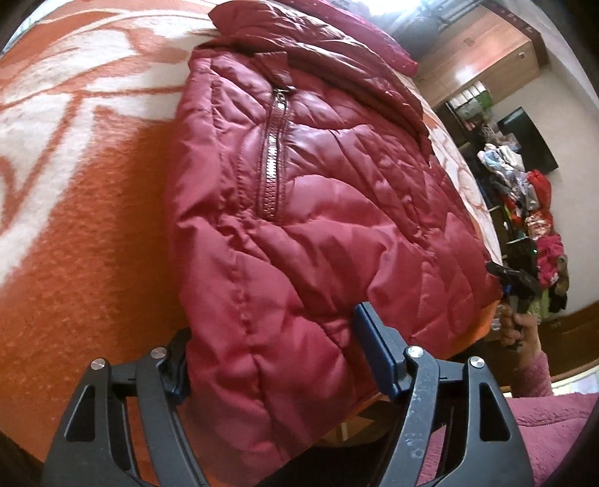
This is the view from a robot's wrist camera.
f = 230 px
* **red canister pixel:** can't see any red canister
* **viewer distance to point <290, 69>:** 8 inches
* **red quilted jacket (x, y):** <318, 209>
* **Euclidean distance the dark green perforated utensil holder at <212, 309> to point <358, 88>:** can't see any dark green perforated utensil holder
